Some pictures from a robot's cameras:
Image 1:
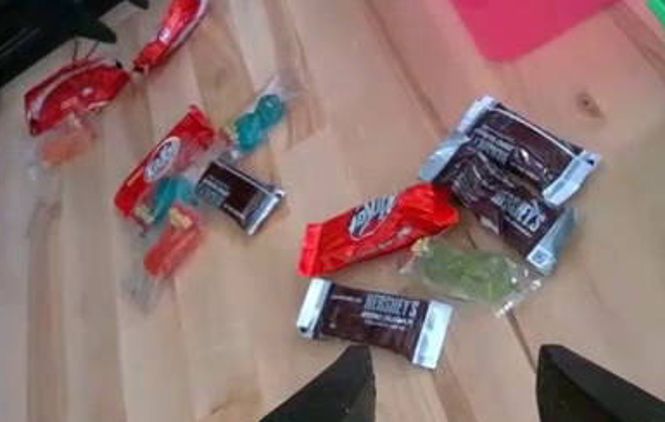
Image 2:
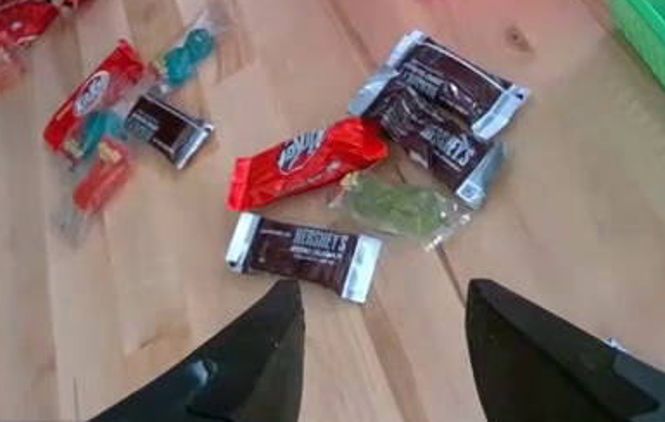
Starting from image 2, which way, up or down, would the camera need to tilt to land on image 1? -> Up
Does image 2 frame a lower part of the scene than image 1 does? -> Yes
